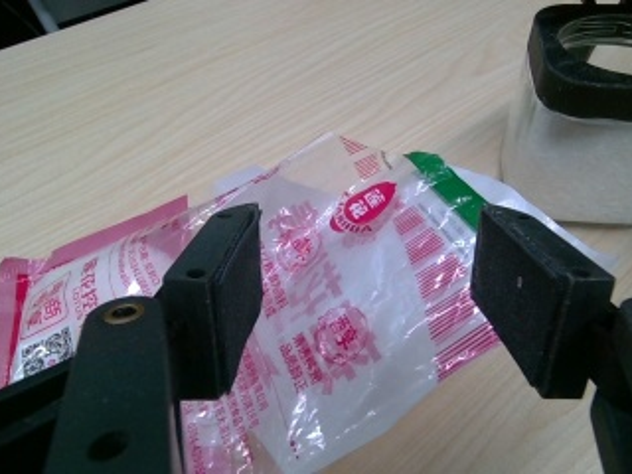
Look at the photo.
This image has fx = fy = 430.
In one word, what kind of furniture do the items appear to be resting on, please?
Table
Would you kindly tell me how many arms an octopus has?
An octopus has eight arms.
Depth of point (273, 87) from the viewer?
Approx. 33 cm.
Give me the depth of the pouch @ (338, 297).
Approx. 15 cm.
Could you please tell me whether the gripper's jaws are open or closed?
They are open
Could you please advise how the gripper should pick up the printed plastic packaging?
Pinch it gently
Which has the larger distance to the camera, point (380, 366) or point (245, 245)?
Point (380, 366).
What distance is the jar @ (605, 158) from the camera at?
Approx. 18 cm.
